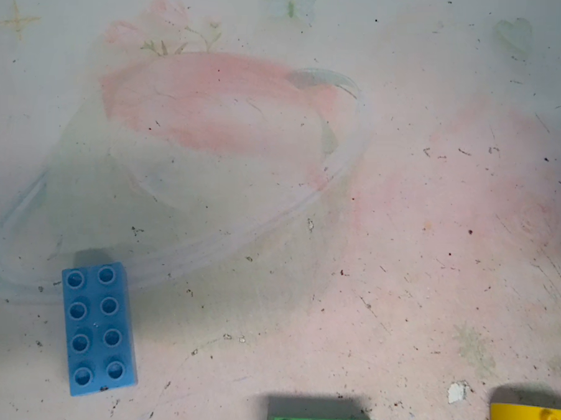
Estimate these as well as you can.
The span of the blue square brick at [101, 365] from edge to edge is 3.4 cm.
